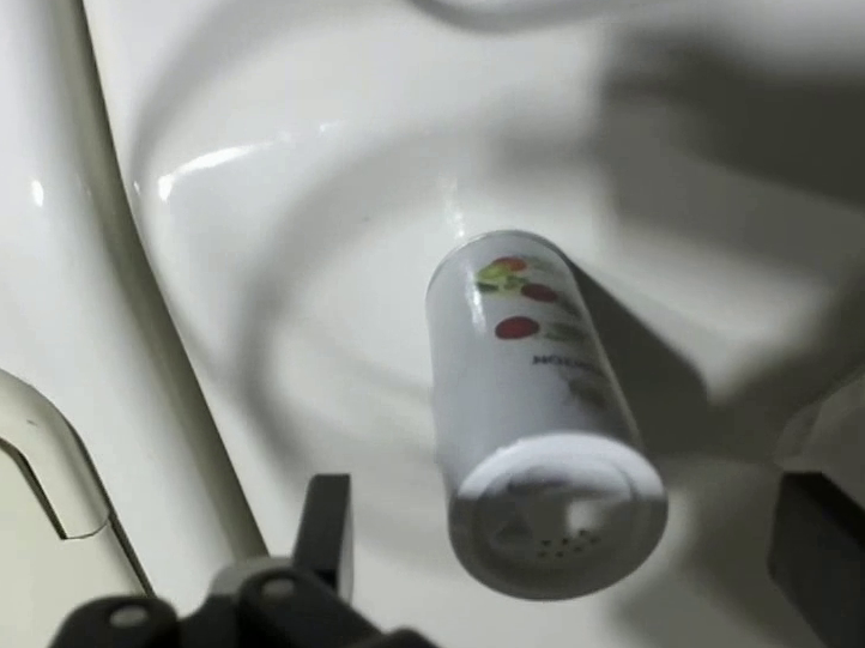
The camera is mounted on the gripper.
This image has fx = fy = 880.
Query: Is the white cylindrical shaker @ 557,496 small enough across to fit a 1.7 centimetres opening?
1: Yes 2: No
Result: 2
